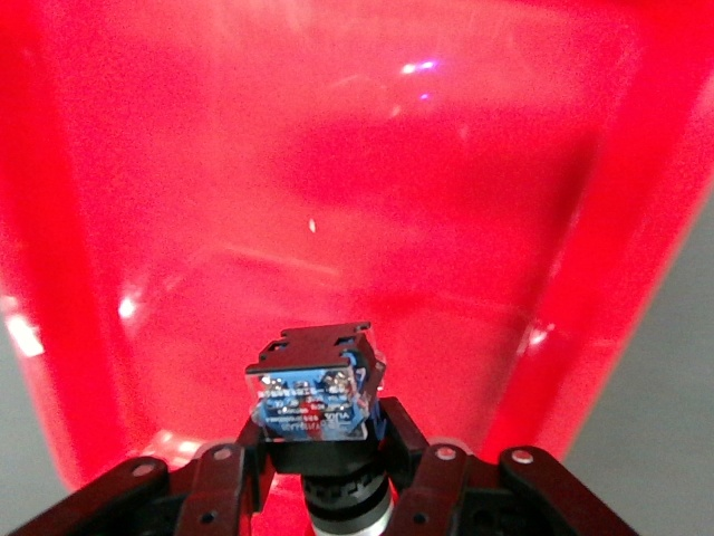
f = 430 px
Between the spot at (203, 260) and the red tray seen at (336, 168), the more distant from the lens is the spot at (203, 260).
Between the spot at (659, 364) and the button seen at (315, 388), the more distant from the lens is the spot at (659, 364).
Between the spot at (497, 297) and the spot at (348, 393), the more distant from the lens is the spot at (497, 297).
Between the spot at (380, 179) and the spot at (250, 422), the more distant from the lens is the spot at (380, 179).
